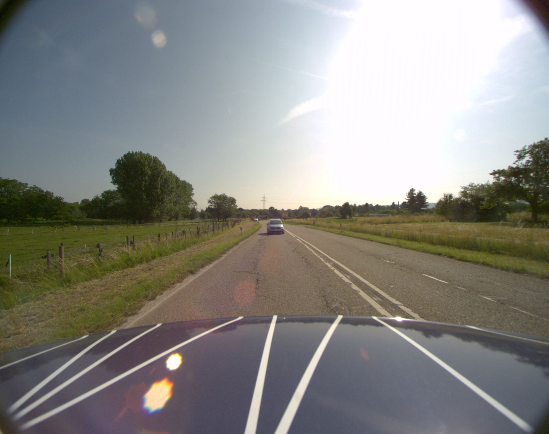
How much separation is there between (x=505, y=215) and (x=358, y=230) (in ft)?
86.4

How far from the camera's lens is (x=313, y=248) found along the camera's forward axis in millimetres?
10448

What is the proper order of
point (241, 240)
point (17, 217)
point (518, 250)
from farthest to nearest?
point (17, 217) > point (241, 240) > point (518, 250)

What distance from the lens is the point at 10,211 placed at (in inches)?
2471

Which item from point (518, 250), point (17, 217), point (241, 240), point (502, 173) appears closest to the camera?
point (518, 250)

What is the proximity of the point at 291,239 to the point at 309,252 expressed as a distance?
6.04m

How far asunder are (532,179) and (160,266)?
31781mm

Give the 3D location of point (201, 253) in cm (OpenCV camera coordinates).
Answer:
(-373, 174, 967)

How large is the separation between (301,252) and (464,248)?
7.04 meters

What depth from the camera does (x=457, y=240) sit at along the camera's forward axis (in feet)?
29.8

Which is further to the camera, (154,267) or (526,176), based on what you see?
(526,176)

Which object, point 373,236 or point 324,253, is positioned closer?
point 324,253

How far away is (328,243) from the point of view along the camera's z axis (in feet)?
40.9

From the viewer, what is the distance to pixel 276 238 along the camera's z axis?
1658 centimetres

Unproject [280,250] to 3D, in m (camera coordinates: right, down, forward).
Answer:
(0.27, 1.62, 10.03)

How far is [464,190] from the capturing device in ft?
96.8

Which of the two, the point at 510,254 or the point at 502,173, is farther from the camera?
the point at 502,173

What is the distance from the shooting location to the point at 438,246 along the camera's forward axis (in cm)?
952

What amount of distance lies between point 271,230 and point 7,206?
96765mm

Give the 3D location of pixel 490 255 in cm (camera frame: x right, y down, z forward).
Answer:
(813, 135, 728)

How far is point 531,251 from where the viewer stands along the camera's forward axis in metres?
6.37

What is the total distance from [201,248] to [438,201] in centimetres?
4159

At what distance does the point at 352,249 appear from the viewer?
9798 millimetres
